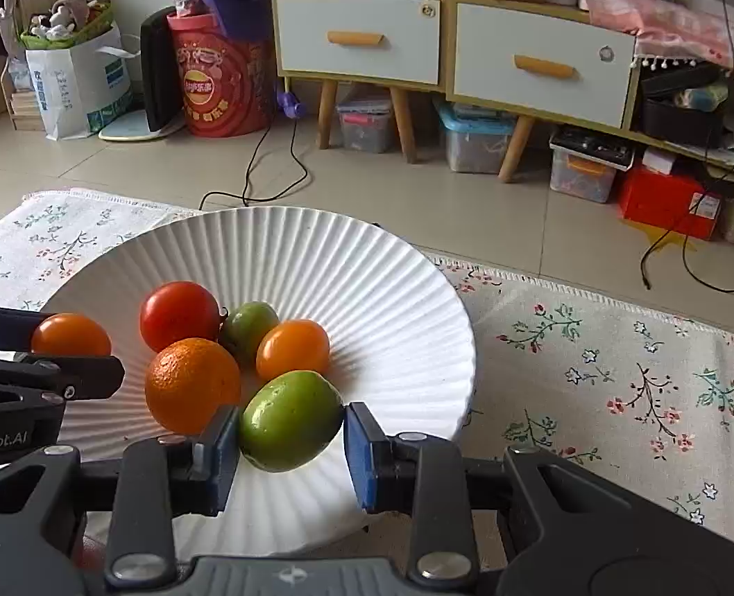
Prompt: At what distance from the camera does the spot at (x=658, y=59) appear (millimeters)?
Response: 779 millimeters.

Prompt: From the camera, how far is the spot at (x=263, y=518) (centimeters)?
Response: 15.8 centimeters.

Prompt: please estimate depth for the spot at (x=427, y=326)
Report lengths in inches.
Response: 9.0 inches.

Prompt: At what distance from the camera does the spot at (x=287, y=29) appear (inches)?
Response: 39.1 inches.

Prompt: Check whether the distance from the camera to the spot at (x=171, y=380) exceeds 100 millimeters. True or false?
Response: True.

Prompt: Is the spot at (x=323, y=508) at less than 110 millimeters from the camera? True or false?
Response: False.

